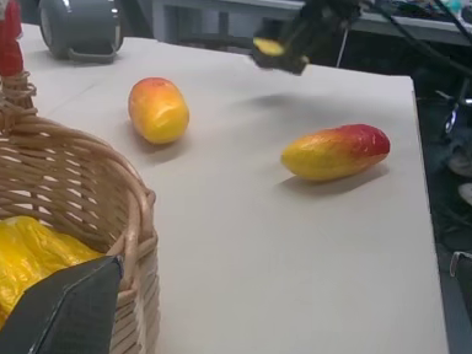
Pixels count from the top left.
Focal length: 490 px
With col = int(2 * x / width), which index would the mango get, column 0 or column 1? Answer in JSON.
Answer: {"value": "column 1"}
If the camera rolled a half turn around its lens axis, which side of the image would the mango be on, right or left? Answer in JSON.
Answer: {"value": "left"}
